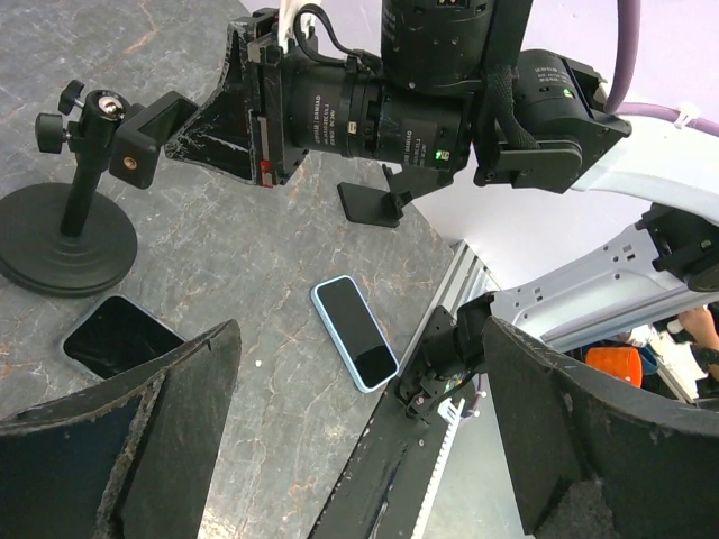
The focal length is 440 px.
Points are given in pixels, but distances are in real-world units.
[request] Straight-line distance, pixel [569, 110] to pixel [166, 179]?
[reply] 0.428 m
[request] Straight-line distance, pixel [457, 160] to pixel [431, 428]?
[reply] 0.434 m
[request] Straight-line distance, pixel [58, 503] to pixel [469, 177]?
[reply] 0.800 m
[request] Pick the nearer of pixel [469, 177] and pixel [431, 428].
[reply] Pixel [431, 428]
